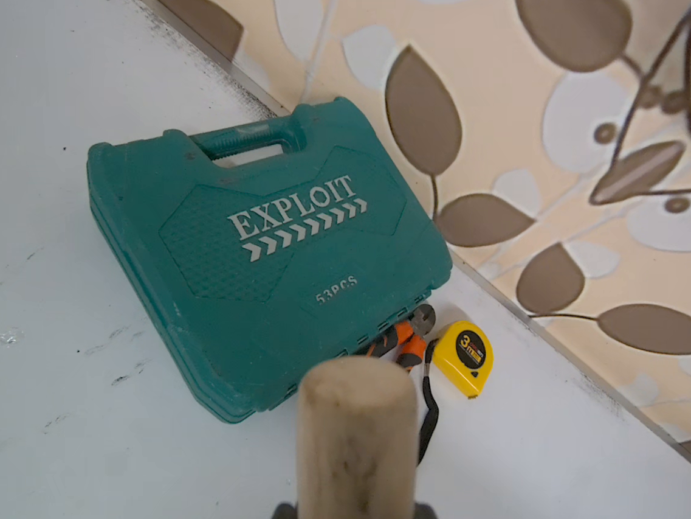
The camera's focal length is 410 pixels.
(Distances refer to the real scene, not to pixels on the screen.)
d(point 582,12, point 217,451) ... 38 centimeters
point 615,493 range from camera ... 41 centimeters
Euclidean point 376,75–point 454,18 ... 8 centimeters
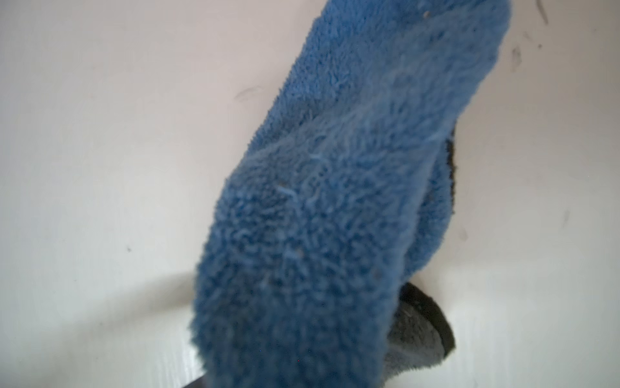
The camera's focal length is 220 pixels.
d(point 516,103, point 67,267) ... 25 centimeters
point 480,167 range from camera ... 11 centimeters
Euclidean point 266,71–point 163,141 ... 6 centimeters
